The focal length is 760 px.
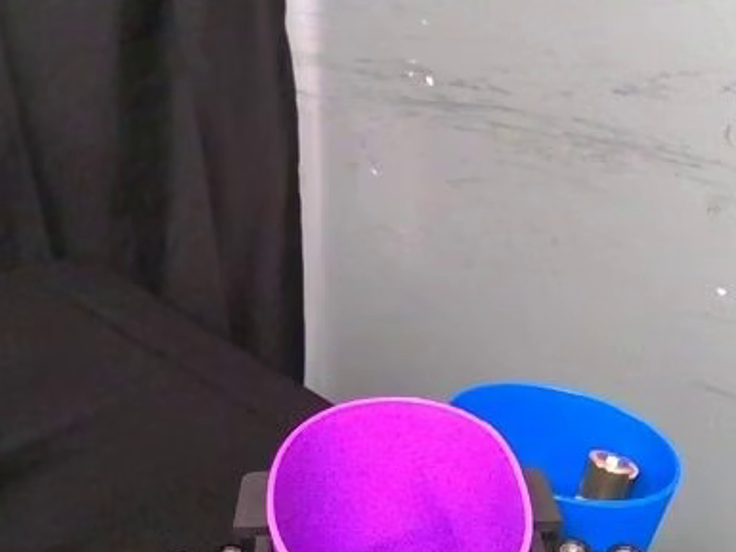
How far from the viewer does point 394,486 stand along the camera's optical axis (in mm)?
171

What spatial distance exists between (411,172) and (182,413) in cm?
40.9

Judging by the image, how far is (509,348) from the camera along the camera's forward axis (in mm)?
814

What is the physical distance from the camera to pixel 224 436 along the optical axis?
524mm

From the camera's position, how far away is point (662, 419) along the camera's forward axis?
703mm

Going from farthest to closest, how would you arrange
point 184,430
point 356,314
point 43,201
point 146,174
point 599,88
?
point 356,314 > point 146,174 > point 43,201 > point 599,88 > point 184,430

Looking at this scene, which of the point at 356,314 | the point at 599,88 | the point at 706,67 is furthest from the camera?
the point at 356,314

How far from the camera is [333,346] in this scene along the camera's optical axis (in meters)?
1.045

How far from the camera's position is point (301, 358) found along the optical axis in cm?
103.5

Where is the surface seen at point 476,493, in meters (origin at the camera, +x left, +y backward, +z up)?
(-0.023, -0.163, -0.047)

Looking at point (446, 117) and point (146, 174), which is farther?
point (146, 174)

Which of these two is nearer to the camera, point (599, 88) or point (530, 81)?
point (599, 88)

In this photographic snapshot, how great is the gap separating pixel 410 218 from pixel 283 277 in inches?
7.72

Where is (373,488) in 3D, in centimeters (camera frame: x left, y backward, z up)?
(-0.1, -17.1, -4.8)

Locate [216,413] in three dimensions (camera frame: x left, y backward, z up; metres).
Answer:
(0.111, -0.549, -0.100)

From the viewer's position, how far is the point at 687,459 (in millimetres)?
697

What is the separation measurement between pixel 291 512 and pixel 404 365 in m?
0.793

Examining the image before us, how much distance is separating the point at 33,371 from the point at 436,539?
522 millimetres

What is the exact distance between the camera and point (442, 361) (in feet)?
2.943

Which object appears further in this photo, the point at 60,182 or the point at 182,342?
the point at 60,182

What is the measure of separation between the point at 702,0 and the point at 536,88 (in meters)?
0.164

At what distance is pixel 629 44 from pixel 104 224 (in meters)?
0.584

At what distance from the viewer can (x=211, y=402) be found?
563 millimetres
